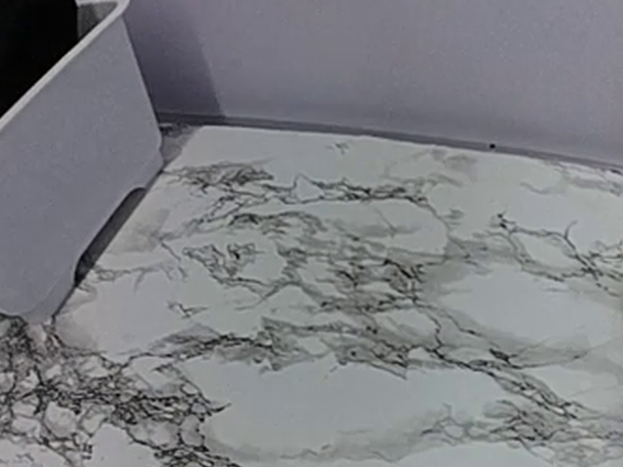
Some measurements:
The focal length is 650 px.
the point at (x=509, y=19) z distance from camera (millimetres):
446
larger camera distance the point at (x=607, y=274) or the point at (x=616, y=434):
point at (x=607, y=274)
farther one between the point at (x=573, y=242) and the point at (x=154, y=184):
point at (x=154, y=184)
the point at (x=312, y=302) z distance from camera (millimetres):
459
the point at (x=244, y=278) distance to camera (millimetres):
494
